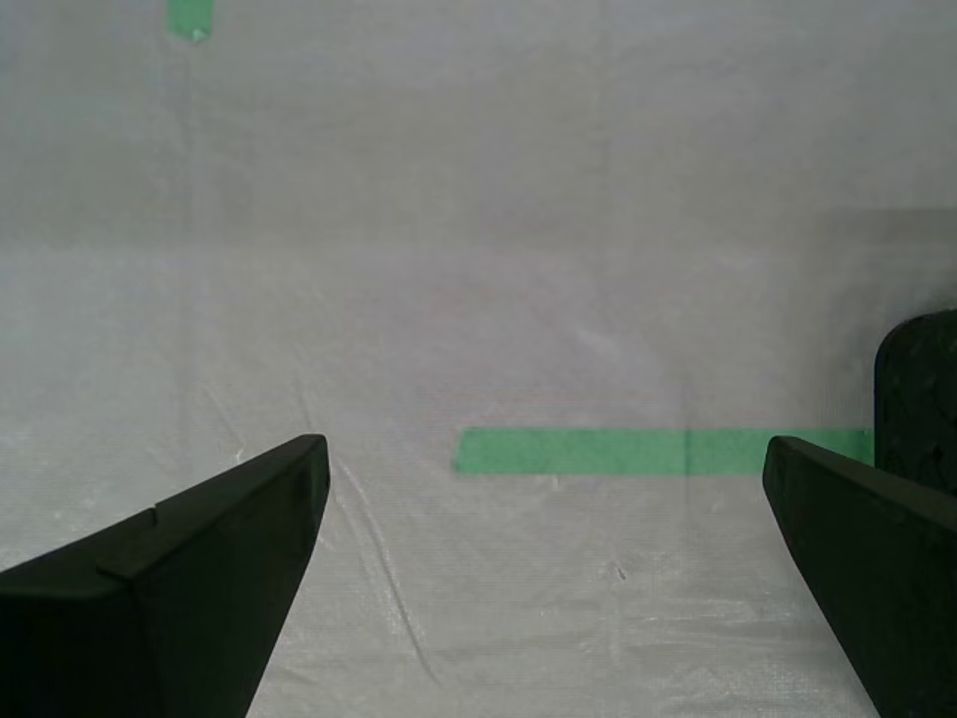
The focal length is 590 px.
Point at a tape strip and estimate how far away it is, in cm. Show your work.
Pixel: (609, 452)
Edge pixels: (458, 451), (872, 453)
Size in the image = sqrt((872 - 458)^2 + (453 - 451)^2) = 414 px
Real size: about 17.4 cm
Depth = focal length * real size / size in the image = 590 * 17.4 / 414 = 24.8 cm
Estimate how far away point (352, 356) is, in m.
0.241
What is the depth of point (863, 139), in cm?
24.4
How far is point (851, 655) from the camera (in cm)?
8.4
